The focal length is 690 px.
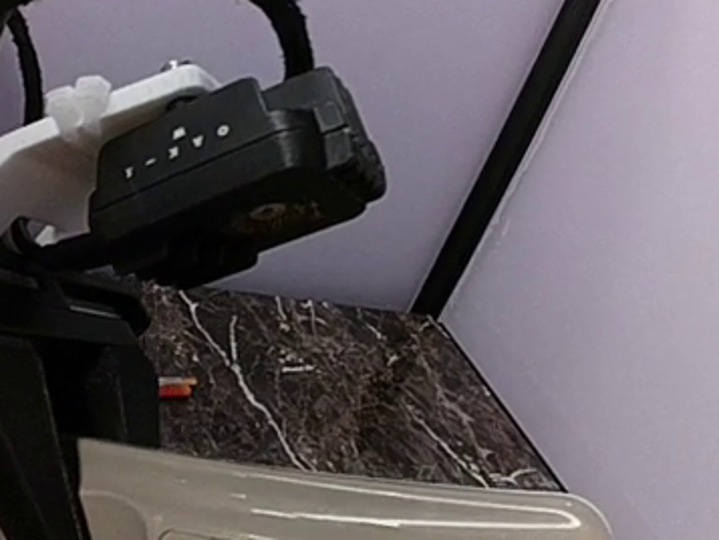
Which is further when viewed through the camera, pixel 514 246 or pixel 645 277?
pixel 514 246

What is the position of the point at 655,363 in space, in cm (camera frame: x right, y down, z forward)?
(30.0, 9.4, 65.2)

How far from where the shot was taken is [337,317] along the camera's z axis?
809mm

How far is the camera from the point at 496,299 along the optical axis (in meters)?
0.870

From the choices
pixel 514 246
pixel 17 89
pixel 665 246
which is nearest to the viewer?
pixel 17 89

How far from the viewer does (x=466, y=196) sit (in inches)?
35.65

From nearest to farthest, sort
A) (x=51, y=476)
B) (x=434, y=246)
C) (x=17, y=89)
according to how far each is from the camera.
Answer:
(x=51, y=476)
(x=17, y=89)
(x=434, y=246)

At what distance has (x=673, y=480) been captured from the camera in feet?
1.986

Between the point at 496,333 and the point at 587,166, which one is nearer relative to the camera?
the point at 587,166

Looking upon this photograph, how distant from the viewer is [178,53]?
64.8 cm

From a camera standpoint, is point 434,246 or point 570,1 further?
point 434,246

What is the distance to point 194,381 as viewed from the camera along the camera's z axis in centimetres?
59.2

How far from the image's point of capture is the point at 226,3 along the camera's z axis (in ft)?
2.101

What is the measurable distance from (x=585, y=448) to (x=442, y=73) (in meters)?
0.456

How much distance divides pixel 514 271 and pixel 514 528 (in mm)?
767

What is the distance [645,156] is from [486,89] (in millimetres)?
223

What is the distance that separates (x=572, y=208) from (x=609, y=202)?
0.053 m

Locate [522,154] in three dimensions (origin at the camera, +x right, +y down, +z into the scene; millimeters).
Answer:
(210, -148, 863)

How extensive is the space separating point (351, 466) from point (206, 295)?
0.256 metres

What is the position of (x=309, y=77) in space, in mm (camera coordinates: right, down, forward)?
(-9, -36, 125)

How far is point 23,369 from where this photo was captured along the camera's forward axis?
122 millimetres

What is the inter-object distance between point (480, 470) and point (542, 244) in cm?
29.4

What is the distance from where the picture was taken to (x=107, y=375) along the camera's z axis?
6.13 inches
